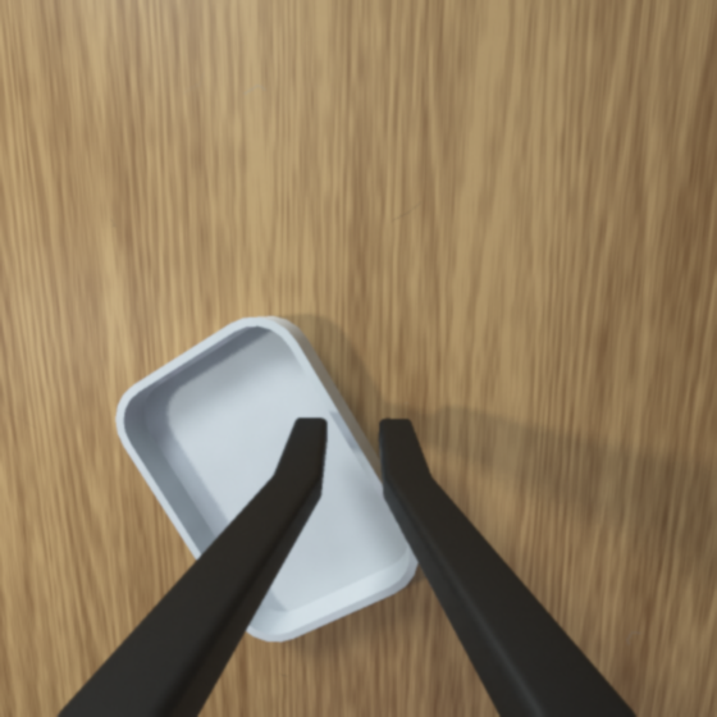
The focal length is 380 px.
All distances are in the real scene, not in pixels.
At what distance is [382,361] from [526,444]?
5.5cm

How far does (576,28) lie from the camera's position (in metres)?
0.106

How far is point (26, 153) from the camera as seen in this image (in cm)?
13.0

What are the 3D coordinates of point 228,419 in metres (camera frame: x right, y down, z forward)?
(-0.045, 0.021, 0.131)

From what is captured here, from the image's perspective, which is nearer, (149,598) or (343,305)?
(343,305)

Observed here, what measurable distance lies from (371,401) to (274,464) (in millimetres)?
41

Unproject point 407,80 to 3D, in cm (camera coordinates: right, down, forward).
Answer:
(1.5, -8.3, 11.3)

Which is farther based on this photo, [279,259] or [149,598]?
[149,598]

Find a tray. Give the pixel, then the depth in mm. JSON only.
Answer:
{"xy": [237, 446], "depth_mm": 132}

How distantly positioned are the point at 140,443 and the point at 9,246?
0.282 ft

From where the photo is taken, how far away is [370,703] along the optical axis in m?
0.143

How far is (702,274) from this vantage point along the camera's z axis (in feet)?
0.362

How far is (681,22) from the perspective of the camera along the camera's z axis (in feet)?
0.337

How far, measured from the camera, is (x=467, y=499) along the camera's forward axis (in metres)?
0.128

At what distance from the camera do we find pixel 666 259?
111 millimetres

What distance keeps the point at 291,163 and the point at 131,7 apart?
71mm

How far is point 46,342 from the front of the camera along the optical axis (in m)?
0.138
